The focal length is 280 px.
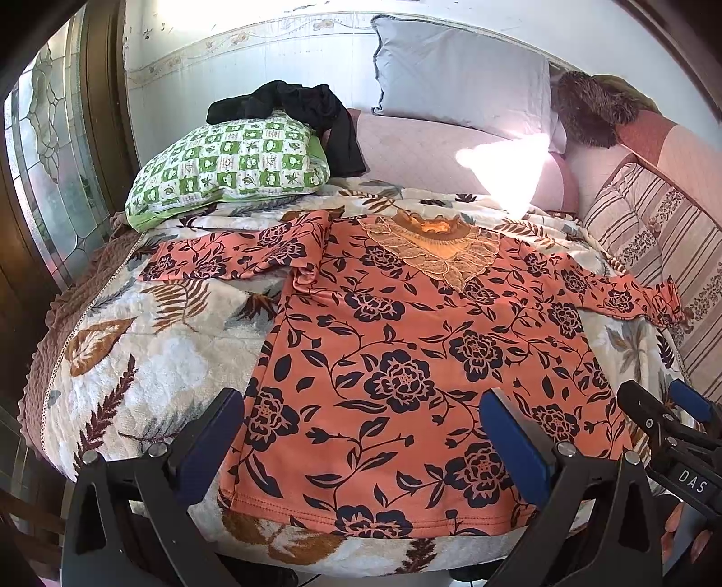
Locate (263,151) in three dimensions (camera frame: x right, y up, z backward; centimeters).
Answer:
(-20.3, 33.5, -49.1)

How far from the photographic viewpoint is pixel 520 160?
600mm

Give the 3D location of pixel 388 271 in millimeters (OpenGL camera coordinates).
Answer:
(45, 61, -433)

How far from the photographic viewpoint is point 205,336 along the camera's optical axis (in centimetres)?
31.5

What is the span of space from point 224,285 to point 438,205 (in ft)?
1.679

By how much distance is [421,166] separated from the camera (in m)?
0.622

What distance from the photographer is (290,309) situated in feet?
1.151

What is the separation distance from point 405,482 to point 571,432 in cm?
20.8

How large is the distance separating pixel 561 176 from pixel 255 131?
0.850 meters

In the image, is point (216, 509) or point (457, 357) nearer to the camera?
point (216, 509)

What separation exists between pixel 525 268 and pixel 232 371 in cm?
51.4

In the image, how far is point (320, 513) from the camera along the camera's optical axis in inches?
7.61

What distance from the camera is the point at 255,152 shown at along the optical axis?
1.599ft

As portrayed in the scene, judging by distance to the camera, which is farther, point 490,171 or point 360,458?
point 490,171

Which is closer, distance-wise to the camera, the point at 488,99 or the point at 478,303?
the point at 478,303

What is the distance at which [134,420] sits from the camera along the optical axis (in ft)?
0.740

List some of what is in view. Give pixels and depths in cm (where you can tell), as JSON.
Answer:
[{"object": "green checked pillow", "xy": [226, 167], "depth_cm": 47.7}, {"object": "leaf-patterned blanket", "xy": [149, 361], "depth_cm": 28.1}, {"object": "glass door", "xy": [50, 181]}, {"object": "grey pillow", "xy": [460, 77]}, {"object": "black garment", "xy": [307, 113], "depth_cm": 57.1}]

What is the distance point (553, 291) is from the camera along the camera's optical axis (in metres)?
0.401
